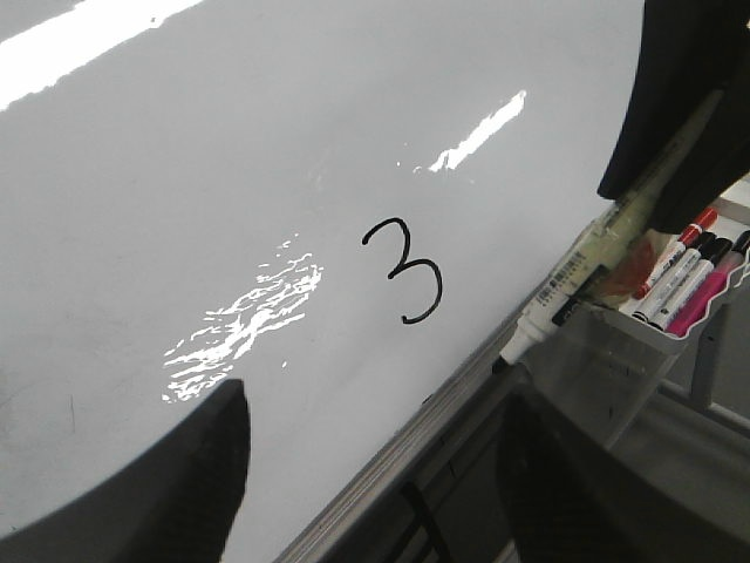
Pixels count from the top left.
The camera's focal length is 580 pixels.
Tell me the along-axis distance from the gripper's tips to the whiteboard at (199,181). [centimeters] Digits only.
21.5
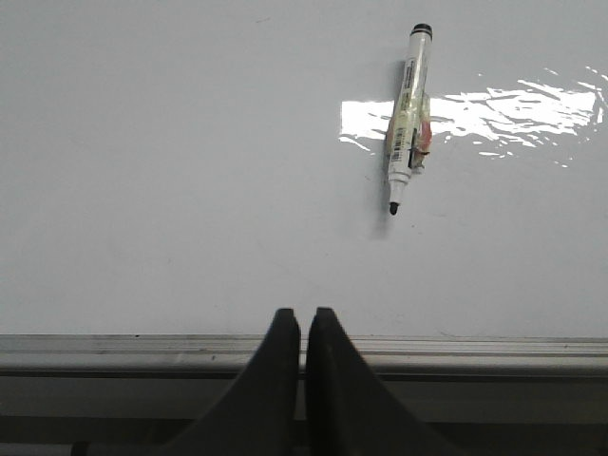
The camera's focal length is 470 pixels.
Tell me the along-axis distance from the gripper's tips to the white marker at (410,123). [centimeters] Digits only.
20.3
